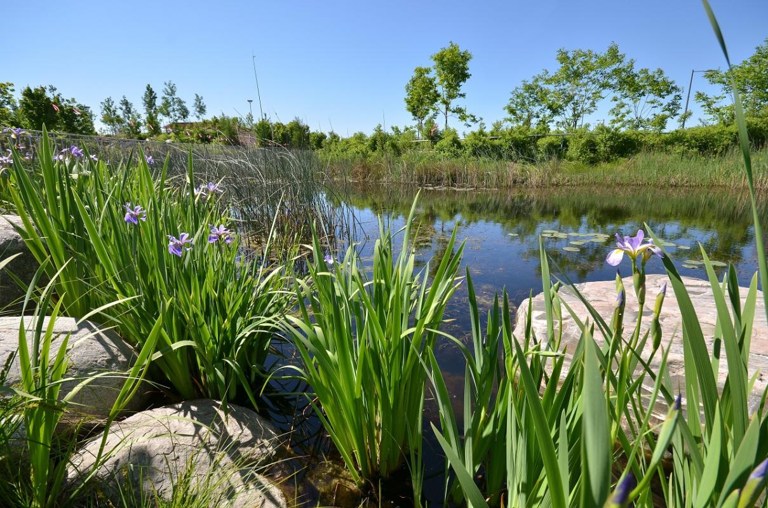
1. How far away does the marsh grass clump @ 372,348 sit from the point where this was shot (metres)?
Around 0.942 metres.
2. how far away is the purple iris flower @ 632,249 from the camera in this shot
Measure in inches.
The camera is 27.2 inches from the purple iris flower @ 632,249.
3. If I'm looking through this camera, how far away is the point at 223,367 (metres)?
Roughly 1.156 metres.
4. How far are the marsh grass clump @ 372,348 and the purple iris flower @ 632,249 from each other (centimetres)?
Around 51.7 centimetres, point to point.
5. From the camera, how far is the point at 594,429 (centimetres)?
The point at 594,429 sits about 38.9 centimetres away.
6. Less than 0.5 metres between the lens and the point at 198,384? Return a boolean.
false
